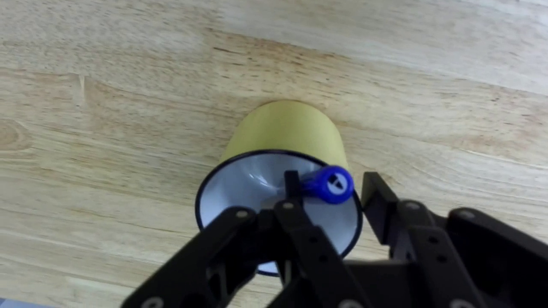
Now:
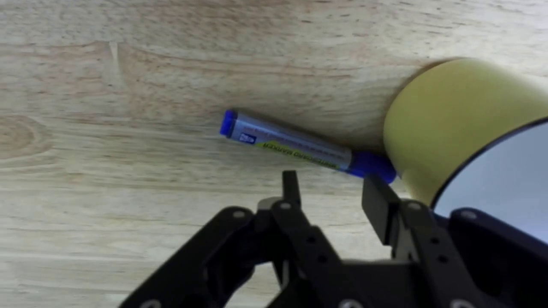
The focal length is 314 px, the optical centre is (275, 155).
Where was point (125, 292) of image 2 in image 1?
[82, 278]
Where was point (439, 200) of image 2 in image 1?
hidden
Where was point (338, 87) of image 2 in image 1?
hidden
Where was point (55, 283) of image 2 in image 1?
[24, 260]
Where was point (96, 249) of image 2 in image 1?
[59, 235]
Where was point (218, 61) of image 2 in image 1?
[159, 98]
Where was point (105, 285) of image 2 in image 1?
[65, 268]
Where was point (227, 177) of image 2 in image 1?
[167, 189]
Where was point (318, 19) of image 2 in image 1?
[234, 76]
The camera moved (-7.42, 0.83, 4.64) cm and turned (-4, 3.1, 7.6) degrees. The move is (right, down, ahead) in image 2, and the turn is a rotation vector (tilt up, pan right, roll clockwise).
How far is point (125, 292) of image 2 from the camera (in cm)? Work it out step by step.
In image 1: (82, 278)
Lens distortion: small
With the camera's turn undone = (82, 278) rotated by (4, -3.1, -7.6) degrees = (81, 282)
Shift in x = 81 − 125 = -44 px
Pixels from centre = 81 − 275 = -194 px
Depth = (focal length × move right − pixels from centre × move ahead) ÷ shift = (314 × (-7.42) − (-194) × 4.64) ÷ (-44) = (-2329.88 − (-900.16)) ÷ (-44) = -1429.72 ÷ (-44) = 32.5 cm
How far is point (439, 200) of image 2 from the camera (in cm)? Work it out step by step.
In image 1: hidden, so can't triangulate
Depth ≈ 13.6 cm
